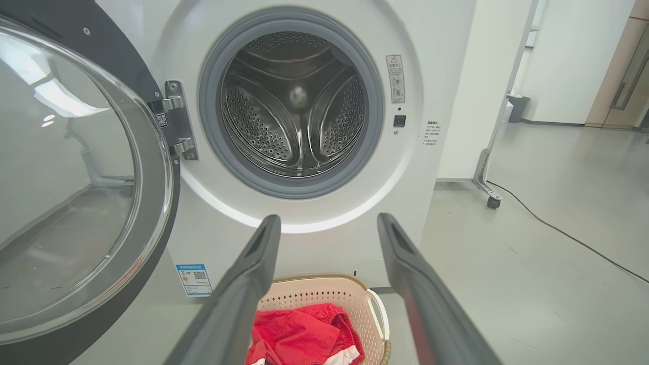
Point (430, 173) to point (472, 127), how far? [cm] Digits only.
82.5
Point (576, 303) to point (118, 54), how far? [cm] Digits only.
115.0
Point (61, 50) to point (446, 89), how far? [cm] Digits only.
52.4
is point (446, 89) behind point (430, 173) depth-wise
no
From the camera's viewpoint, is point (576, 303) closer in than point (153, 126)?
no
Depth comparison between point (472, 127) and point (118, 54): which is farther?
point (472, 127)
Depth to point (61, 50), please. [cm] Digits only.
22.2
